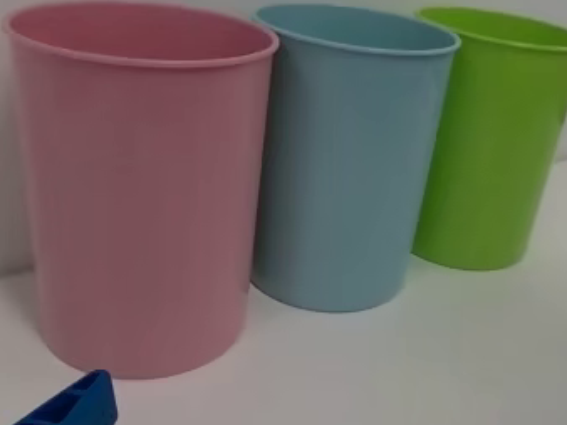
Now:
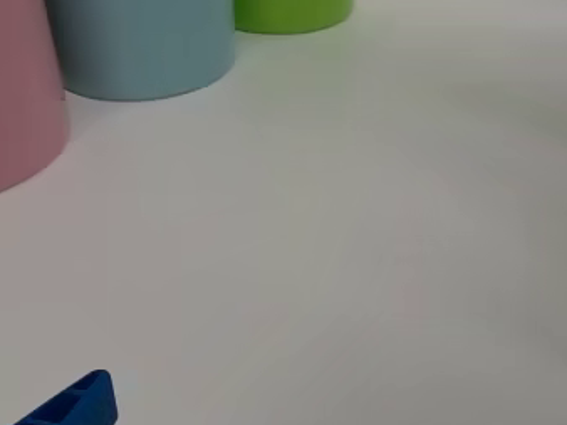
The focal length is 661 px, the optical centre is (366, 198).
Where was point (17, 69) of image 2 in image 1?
[221, 279]
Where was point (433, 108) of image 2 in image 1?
out of view
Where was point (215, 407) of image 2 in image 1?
out of view
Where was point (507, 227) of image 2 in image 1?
out of view
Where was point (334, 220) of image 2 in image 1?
out of view
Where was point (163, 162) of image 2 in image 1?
[317, 383]
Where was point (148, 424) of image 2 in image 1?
out of view
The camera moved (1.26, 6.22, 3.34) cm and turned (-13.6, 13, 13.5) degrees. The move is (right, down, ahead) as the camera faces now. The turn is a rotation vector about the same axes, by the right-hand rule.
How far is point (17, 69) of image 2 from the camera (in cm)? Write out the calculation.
Match in image 1: (221, 279)
Lens distortion: small
Without the rotation = (221, 279) rotated by (13.6, -13, -13.5) degrees = (61, 175)
Shift in y = 175 - 69 = 106 px
Pixels from centre = 175 - 198 = -23 px
Depth = (focal length * move down - pixels from centre * move ahead) / shift = (661 * 6.22 - (-23) * 3.34) / 106 = (4111.42 - (-76.82)) / 106 = 4188.24 / 106 = 39.5 cm
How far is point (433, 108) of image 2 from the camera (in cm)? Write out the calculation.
Match in image 1: out of view, so can't triangulate
Estimated depth ~ 52.1 cm
